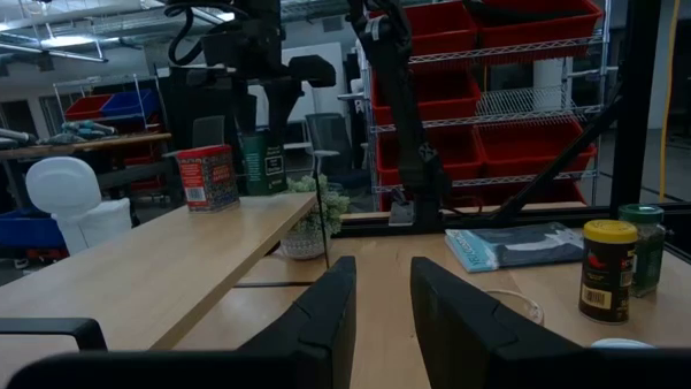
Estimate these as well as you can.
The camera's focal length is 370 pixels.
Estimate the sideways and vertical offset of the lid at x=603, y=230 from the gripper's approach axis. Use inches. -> Move 9.9 in to the right and 3.8 in down.
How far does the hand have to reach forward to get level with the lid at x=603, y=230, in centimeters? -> 26.5 cm ahead.
